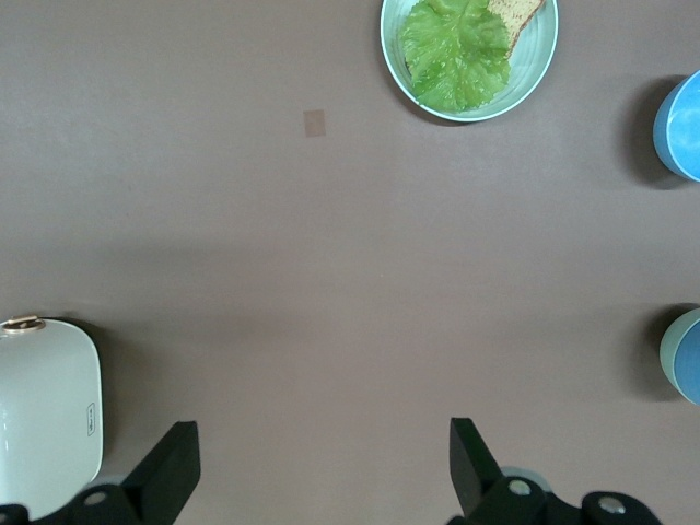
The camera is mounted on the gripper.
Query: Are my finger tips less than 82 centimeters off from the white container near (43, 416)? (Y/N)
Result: Y
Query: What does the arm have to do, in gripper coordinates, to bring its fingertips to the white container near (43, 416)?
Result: left 30.5 centimeters / down 11.2 centimeters / forward 25.3 centimeters
